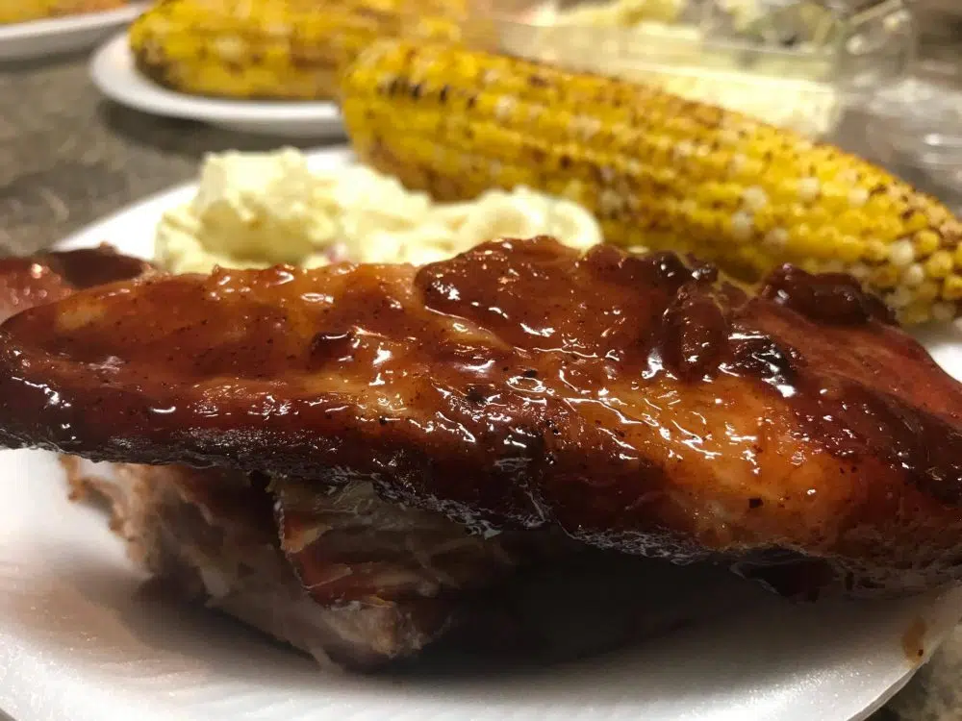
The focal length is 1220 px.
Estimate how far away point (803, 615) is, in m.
0.355
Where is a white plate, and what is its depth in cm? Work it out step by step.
Position in the image: (204, 109)
Endpoints: (90, 72), (342, 134)
Size in pixels = √((342 - 90)² + (134 - 72)²) = 260 px
Real size ≈ 13.0 cm
Distance = focal length × real size / size in pixels = 1220 × 13.0 / 260 = 61.0 cm
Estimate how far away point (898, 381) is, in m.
0.361
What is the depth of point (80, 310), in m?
0.367
